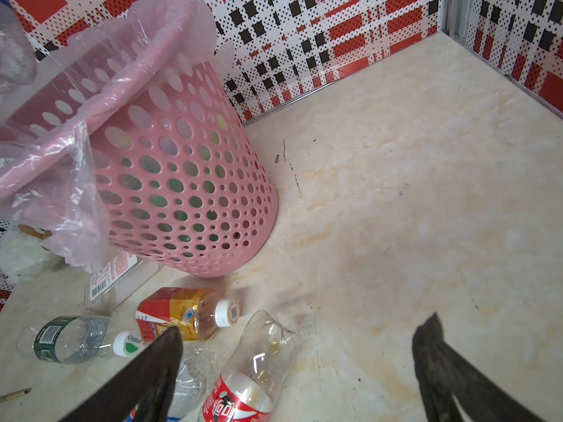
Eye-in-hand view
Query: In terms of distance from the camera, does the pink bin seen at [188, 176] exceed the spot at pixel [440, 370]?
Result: yes
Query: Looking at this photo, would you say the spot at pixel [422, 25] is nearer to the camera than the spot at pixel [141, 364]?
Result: no
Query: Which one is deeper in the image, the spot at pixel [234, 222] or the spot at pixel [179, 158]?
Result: spot at pixel [234, 222]
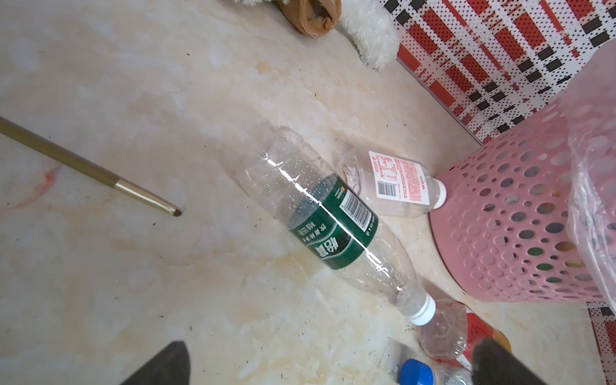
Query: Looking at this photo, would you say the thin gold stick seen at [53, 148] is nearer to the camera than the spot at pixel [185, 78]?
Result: yes
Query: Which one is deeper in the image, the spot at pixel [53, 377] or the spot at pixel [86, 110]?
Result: spot at pixel [86, 110]
